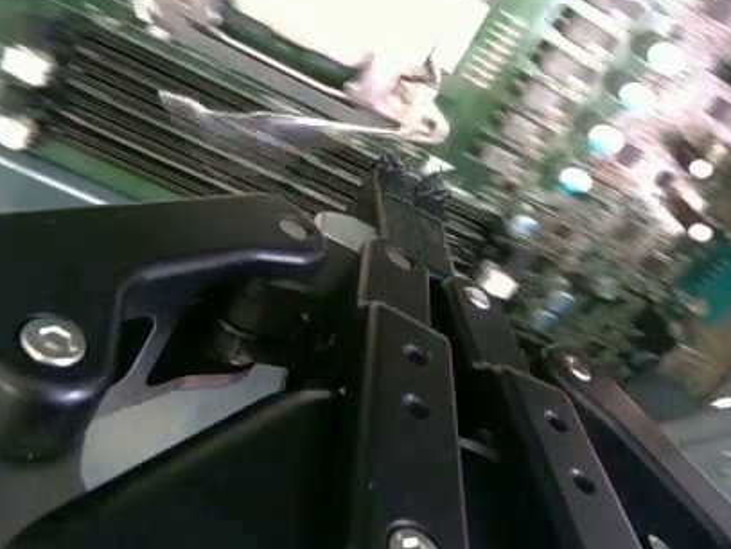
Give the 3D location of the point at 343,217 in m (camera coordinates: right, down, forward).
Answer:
(-0.004, -0.011, 0.136)

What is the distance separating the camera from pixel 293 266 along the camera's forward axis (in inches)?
4.19

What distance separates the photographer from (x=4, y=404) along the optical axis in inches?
2.59

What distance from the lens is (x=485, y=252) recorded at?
0.736ft

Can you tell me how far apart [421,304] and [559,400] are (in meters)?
0.025

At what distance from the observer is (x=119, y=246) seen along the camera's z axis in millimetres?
88

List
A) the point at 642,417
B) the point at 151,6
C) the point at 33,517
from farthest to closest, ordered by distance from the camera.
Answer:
1. the point at 151,6
2. the point at 642,417
3. the point at 33,517

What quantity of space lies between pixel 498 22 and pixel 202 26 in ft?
0.262

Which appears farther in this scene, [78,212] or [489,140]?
[489,140]

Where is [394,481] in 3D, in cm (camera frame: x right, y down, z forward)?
(0.3, 2.0, 7.0)

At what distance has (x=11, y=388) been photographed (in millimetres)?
65

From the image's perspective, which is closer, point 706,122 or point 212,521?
point 212,521

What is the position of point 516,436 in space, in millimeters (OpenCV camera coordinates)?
(19, 20, 89)

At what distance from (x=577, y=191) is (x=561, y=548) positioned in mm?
155

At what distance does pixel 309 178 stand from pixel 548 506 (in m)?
0.152

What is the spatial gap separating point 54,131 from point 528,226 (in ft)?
0.472

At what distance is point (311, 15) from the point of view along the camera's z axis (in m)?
0.184

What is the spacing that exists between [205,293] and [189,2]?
11.1 cm

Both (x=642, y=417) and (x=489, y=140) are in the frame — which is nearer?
(x=642, y=417)

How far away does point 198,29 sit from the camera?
0.619 feet

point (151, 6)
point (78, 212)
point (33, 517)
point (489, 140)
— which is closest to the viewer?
point (33, 517)

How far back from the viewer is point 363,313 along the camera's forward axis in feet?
0.321

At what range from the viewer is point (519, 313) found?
24.5 centimetres
